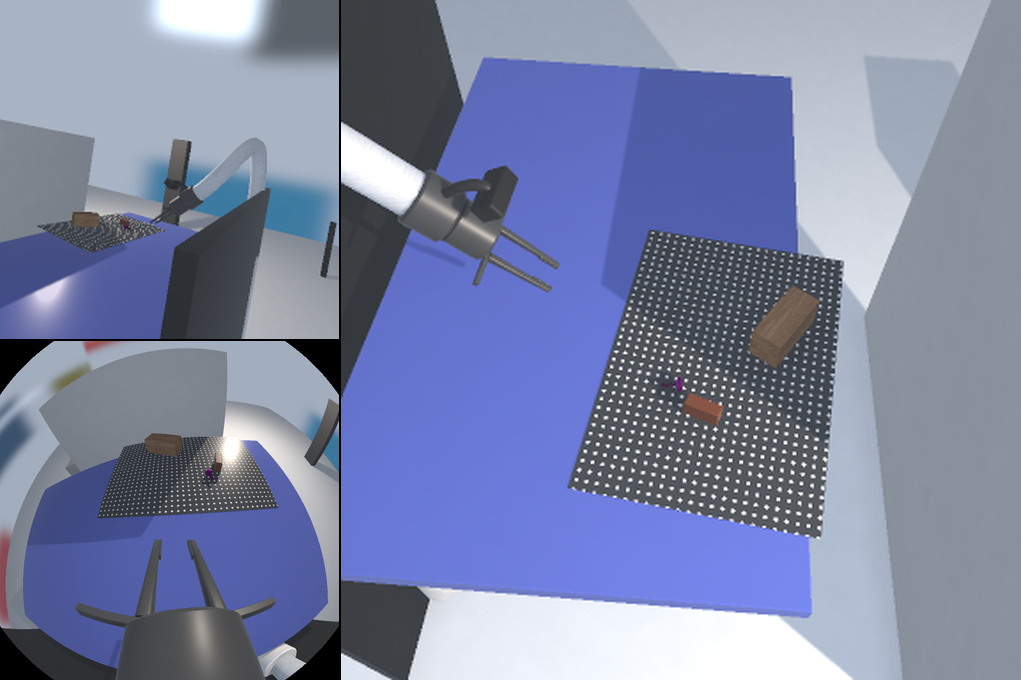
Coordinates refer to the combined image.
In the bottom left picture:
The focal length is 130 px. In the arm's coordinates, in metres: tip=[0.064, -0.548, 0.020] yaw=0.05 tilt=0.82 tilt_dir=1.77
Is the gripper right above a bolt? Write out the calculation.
Bolt: pixel (210, 473)
Where the gripper would land if lowered straight down: (179, 554)
Offset right in the image ≈ 0.081 m
Offset up in the image ≈ 0.181 m
Image right, in the arm's axes = (cos(yaw), sin(yaw)) = (cos(0.05), sin(0.05)) = (0.999, 0.050)
Image up, in the arm's axes = (-sin(yaw), cos(yaw)) = (-0.050, 0.999)
Move = offset right * image right + offset up * image up = 0.081 * (0.999, 0.050) + 0.181 * (-0.050, 0.999) = (0.072, 0.185) m
New position = tip + move = (0.064, -0.548) + (0.072, 0.185) = (0.136, -0.363) m
Distance to move = sqrt(0.072^2 + 0.185^2) = 0.199 m
Lined up (within 0.02 m)? 0.199 >= 0.02, so no
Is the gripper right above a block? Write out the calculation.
Block: pixel (218, 461)
Where the gripper would land if lowered straight down: (179, 554)
Offset right in the image ≈ 0.108 m
Offset up in the image ≈ 0.209 m
Image right, in the arm's axes = (cos(yaw), sin(yaw)) = (cos(0.05), sin(0.05)) = (0.999, 0.050)
Image up, in the arm's axes = (-sin(yaw), cos(yaw)) = (-0.050, 0.999)
Move = offset right * image right + offset up * image up = 0.108 * (0.999, 0.050) + 0.209 * (-0.050, 0.999) = (0.097, 0.214) m
New position = tip + move = (0.064, -0.548) + (0.097, 0.214) = (0.161, -0.334) m
Distance to move = sqrt(0.097^2 + 0.214^2) = 0.235 m
Lined up (within 0.02 m)? 0.235 >= 0.02, so no
